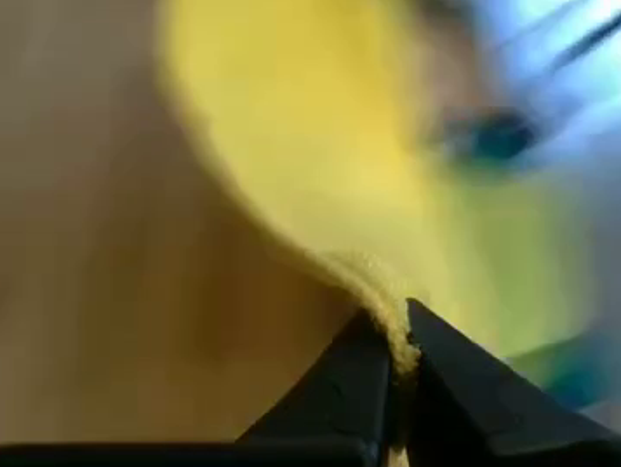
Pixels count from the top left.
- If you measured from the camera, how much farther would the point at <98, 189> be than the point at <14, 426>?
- 7.9 centimeters
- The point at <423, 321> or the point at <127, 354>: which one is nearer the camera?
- The point at <423, 321>
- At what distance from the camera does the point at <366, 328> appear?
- 9.0 centimeters
